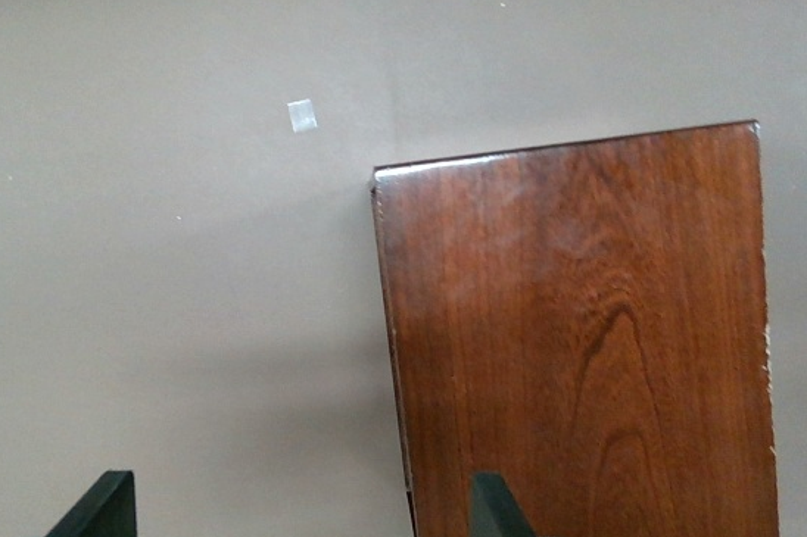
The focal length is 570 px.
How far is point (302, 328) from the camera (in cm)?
60.3
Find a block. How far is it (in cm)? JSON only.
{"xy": [576, 312], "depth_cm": 38.8}
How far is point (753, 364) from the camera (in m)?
0.390
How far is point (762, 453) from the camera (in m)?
0.397
